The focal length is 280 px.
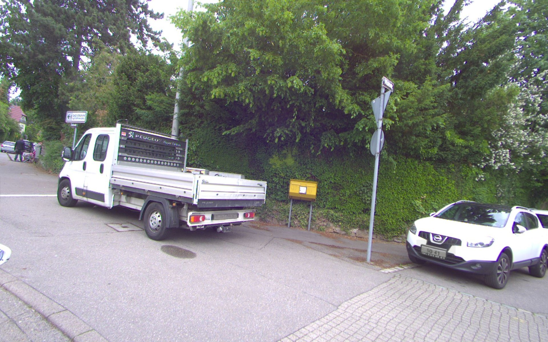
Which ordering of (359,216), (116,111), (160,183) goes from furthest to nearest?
(116,111), (359,216), (160,183)

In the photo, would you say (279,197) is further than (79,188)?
Yes

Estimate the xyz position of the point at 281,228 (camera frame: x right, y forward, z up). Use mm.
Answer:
(184, 8823, -1496)

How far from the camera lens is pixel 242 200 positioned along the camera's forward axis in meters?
5.90

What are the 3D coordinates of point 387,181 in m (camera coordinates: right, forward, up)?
(3.52, 8.81, -0.08)

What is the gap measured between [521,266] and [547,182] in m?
8.31

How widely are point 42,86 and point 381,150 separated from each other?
60.3ft

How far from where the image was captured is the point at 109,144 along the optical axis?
6569 mm

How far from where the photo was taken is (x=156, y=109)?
31.9 ft

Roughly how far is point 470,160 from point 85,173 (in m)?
11.4

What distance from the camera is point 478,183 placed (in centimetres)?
987

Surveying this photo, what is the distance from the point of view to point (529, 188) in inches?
456

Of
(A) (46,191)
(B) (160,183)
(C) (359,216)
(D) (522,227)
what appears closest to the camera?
(B) (160,183)

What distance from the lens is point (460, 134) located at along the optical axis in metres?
9.62

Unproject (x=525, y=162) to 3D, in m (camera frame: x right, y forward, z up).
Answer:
(8.93, 10.06, 0.55)

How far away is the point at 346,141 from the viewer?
27.3ft

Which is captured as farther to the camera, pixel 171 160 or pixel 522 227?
pixel 171 160

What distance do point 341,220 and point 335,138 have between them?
2578mm

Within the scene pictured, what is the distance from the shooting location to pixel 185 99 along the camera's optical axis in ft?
31.7

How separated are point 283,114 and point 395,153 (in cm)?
380

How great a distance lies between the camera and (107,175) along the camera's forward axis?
21.3 ft

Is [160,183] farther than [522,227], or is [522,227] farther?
[522,227]

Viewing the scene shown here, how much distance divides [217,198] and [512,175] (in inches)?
459
